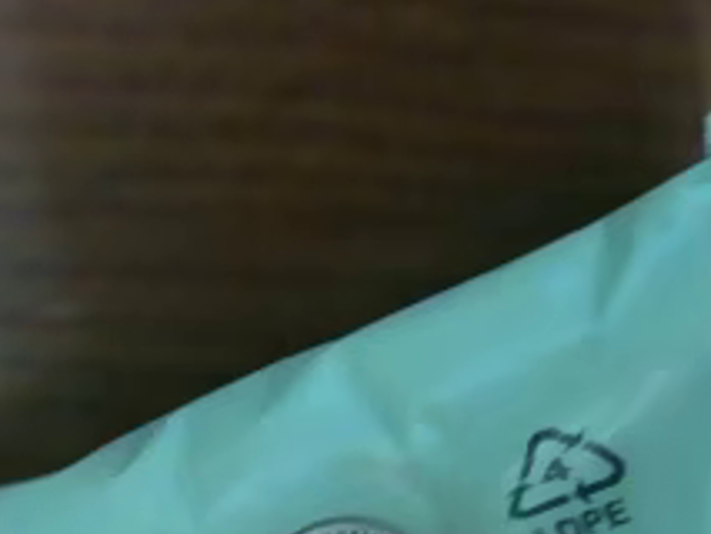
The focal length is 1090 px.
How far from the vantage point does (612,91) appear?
0.088 m

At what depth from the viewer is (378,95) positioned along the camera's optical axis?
9.0 cm

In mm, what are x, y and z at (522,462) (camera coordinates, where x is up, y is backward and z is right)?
(-16, -87, 14)

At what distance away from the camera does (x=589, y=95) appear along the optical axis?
89 mm

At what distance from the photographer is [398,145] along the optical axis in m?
0.091

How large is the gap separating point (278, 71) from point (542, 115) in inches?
0.84

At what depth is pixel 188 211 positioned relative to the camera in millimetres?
93

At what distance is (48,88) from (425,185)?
30 millimetres

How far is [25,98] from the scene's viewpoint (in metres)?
0.091

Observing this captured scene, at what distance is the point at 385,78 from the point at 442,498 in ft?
0.112

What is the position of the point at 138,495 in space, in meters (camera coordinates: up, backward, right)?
(-0.019, -0.092, -0.017)

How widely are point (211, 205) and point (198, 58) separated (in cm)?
1.2

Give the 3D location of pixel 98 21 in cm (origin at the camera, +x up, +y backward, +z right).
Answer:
(1.8, -8.9, -1.9)

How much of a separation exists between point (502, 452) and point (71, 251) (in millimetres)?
39

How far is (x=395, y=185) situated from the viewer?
92 mm

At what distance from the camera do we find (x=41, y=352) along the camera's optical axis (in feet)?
0.321

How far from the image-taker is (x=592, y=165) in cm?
9.0
